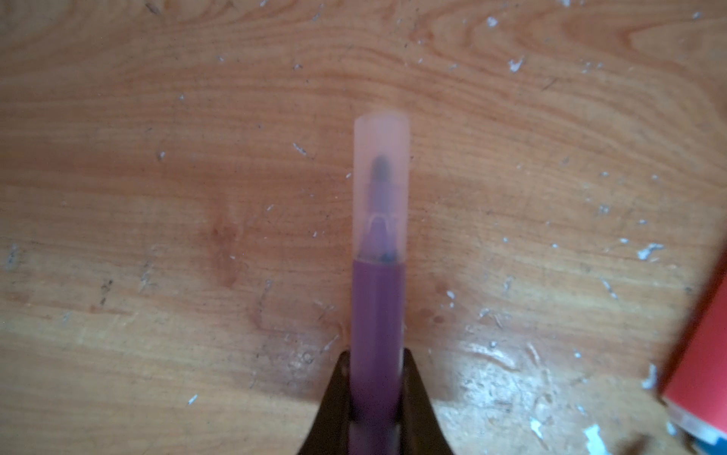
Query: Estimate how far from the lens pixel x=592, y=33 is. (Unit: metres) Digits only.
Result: 0.095
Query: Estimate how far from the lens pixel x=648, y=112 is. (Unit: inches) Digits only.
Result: 3.7
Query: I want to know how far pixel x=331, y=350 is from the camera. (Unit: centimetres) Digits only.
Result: 10.5
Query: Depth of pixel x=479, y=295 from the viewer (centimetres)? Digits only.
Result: 10.0
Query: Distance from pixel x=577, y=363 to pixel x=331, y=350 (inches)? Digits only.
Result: 3.8
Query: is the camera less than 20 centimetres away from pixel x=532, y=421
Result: Yes
